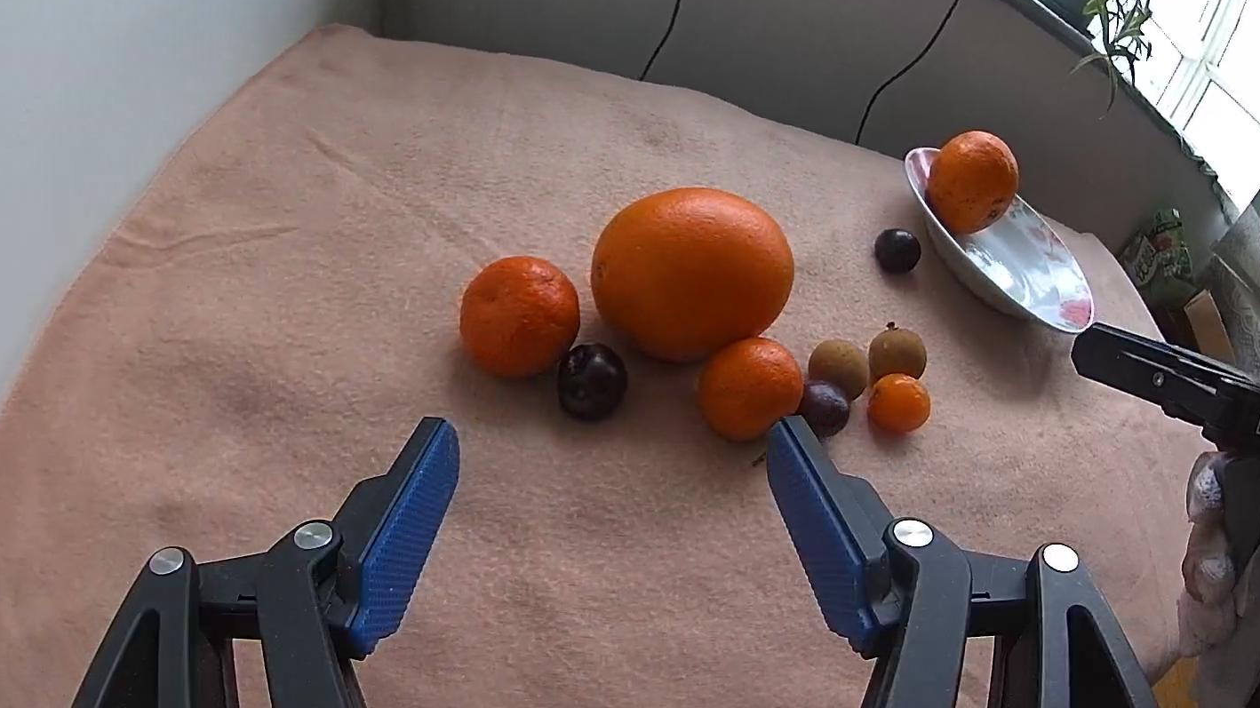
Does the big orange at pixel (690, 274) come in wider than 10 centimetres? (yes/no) No.
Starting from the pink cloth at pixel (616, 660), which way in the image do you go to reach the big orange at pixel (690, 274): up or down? up
